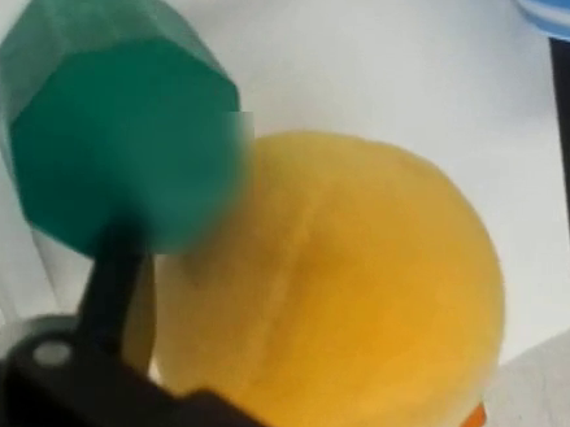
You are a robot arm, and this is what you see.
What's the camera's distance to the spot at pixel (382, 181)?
6.9 inches
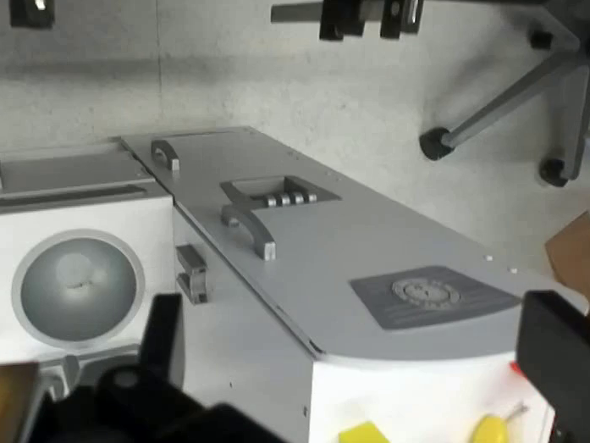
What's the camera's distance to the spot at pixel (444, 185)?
59.8 inches
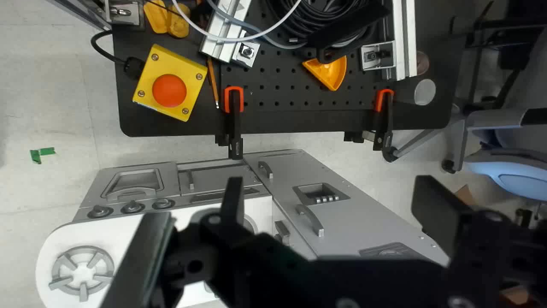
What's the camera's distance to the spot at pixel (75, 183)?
44.5 inches
